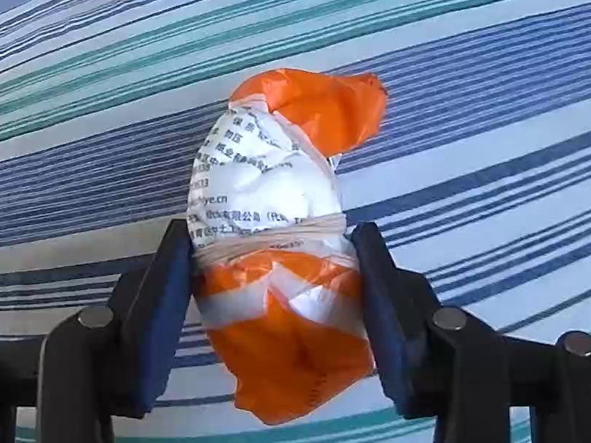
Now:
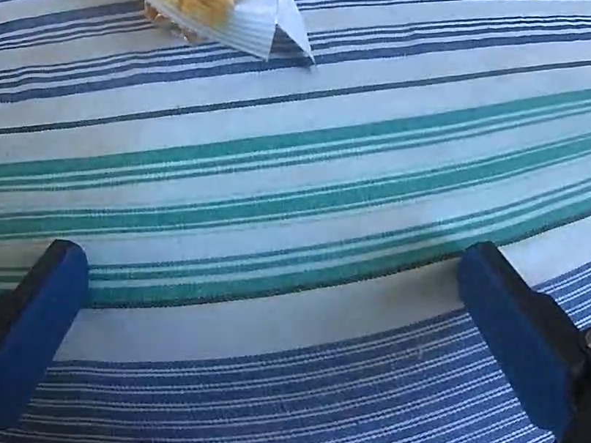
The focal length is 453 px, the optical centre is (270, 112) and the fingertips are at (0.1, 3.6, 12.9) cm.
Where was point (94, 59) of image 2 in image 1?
[103, 5]
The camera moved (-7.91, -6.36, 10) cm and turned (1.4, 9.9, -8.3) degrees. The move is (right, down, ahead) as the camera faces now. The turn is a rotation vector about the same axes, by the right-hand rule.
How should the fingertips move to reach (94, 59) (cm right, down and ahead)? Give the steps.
Same point in image 1: (103, 5)
Lens distortion: too large to triangulate
Depth by eye ≈ 15.8 cm
Right of the camera ≈ -6.5 cm
Down from the camera ≈ -2.0 cm
Offset = (right, down, depth) − fingertips = (-6.5, -2.0, 15.8) − (0.1, 3.6, 12.9) = (-6.6, -5.6, 2.9) cm
If I closed now, would that point be between the fingertips? no
